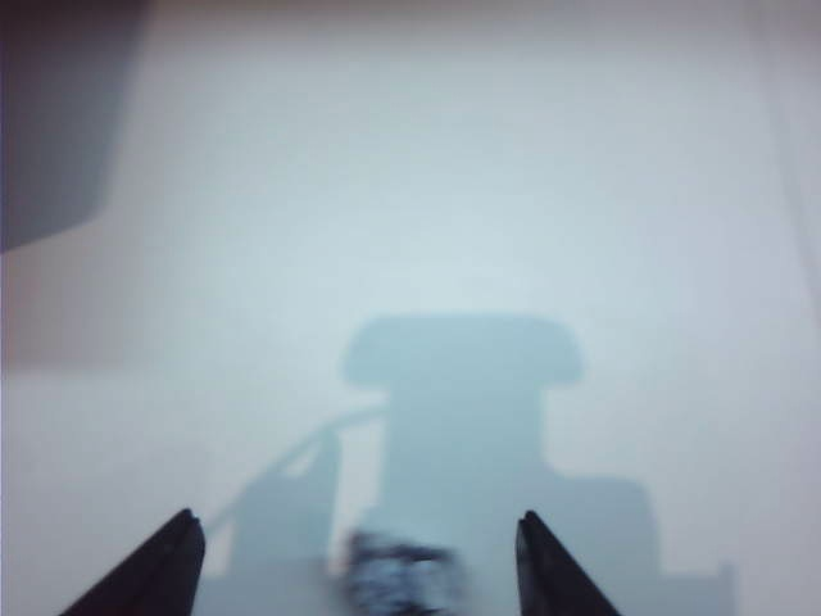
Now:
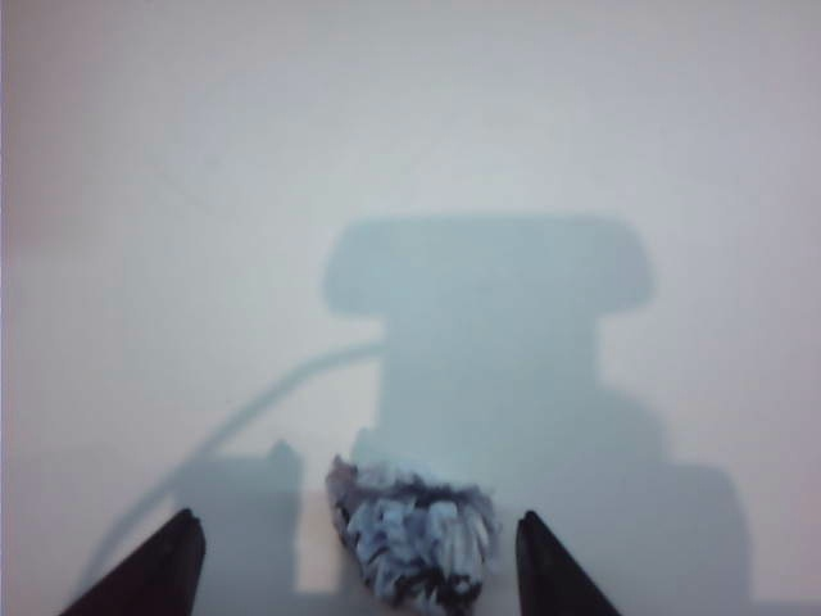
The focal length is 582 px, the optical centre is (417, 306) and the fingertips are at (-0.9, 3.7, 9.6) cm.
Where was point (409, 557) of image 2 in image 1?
[400, 599]
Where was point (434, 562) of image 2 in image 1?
[418, 602]
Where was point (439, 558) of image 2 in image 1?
[422, 598]
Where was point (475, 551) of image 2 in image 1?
[448, 593]
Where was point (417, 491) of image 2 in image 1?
[408, 552]
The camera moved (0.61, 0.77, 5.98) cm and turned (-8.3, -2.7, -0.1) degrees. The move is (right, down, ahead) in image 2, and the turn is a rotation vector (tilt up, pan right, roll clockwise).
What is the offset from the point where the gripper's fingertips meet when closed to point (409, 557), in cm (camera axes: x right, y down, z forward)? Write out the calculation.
Match in image 1: (400, 599)
Lens distortion: small
With the camera's turn undone = (400, 599) rotated by (8.3, 2.7, 0.1) degrees = (427, 500)
Parallax in y = 500 - 557 = -57 px
Pixels from centre = 500 - 306 = 194 px
Depth = (focal length · move down - pixels from centre · move ahead) / parallax = (582 · 0.77 - 194 · 5.98) / (-57) = (448.14 - 1160.12) / (-57) = -711.98 / (-57) = 12.5 cm
Right of the camera = (x - centre x) · depth / focal length = (409 - 417) · 12.5 / 582 = -0.2 cm
Down from the camera = (y - centre y) · depth / focal length = (557 - 306) · 12.5 / 582 = 5.4 cm
Offset = (right, down, depth) - fingertips = (-0.2, 5.4, 12.5) - (-0.9, 3.7, 9.6) = (0.7, 1.7, 2.9) cm
Would the fingertips close on that exact spot? no
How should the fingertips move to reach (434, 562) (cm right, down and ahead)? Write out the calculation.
Match in image 1: (418, 602)
Lens distortion: small
With the camera's turn undone = (418, 602) rotated by (8.3, 2.7, 0.1) degrees = (444, 503)
Parallax in y = 503 - 562 = -59 px
Pixels from centre = 503 - 306 = 197 px
Depth = (focal length · move down - pixels from centre · move ahead) / parallax = (582 · 0.77 - 197 · 5.98) / (-59) = (448.14 - 1178.06) / (-59) = -729.92 / (-59) = 12.4 cm
Right of the camera = (x - centre x) · depth / focal length = (434 - 417) · 12.4 / 582 = 0.4 cm
Down from the camera = (y - centre y) · depth / focal length = (562 - 306) · 12.4 / 582 = 5.5 cm
Offset = (right, down, depth) - fingertips = (0.4, 5.5, 12.4) - (-0.9, 3.7, 9.6) = (1.3, 1.8, 2.8) cm
Would the fingertips close on that exact spot? no
